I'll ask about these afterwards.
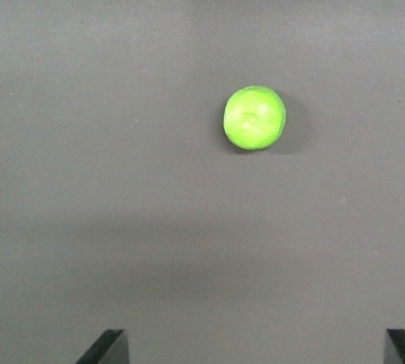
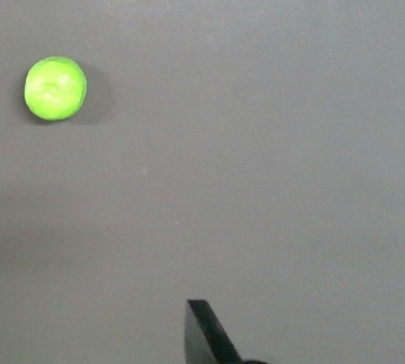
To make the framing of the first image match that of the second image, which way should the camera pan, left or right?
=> right
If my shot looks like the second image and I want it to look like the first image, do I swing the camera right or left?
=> left
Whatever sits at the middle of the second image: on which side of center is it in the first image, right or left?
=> right
